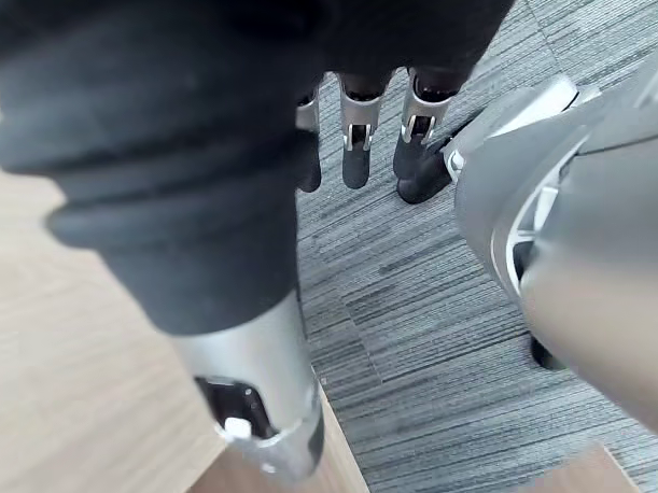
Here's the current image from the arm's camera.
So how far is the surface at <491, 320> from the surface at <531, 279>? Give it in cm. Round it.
Roughly 47 cm.

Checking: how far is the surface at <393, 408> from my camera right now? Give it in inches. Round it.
Roughly 24 in.

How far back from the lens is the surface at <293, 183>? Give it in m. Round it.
Roughly 0.07 m.

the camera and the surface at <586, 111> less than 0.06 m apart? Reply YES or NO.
NO.

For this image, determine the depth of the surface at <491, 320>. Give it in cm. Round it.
Roughly 56 cm.

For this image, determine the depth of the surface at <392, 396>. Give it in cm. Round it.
Roughly 61 cm.

